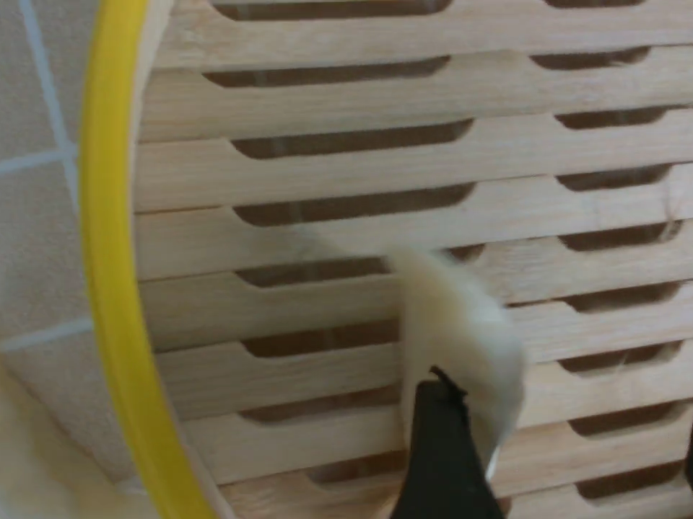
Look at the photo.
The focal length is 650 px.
From the viewpoint of this shot, is the spot at column 218, row 282 under 7 cm away? (Y/N) N
I'd like the distance from the camera to the spot at column 471, row 444. No need to be exact. Tell me briefly. Roughly 9 cm from the viewpoint.
Camera distance of the spot at column 43, row 387? No need to be exact. Tell me briefly. About 16 cm.
Guess how far the spot at column 602, row 488 is from the lens. No need to be exact. Answer in a sentence. Its depth is about 16 cm.
Measure the straight-line distance from the spot at column 43, row 387 to the spot at column 218, row 282. No need to be exact. Tell me briefly. approx 6 cm
the spot at column 16, row 438 further than 12 cm from cam
(Y/N) Y
What's the camera's distance to the spot at column 108, row 459? No need to be exact. Answer in a sentence. The spot at column 108, row 459 sits about 16 cm away.
